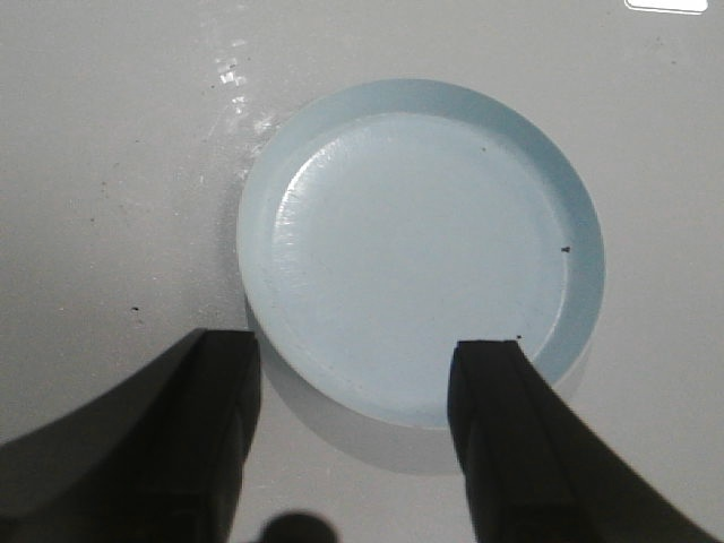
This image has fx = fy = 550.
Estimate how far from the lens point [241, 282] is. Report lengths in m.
Roughly 0.276 m.
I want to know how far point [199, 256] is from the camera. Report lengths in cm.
Roughly 28.1 cm.
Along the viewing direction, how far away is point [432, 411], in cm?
Roughly 25.6 cm.
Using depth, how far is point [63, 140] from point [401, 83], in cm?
Roughly 18.5 cm.
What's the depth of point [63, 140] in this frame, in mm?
Roughly 296 mm.
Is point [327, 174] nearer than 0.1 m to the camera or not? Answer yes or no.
No.
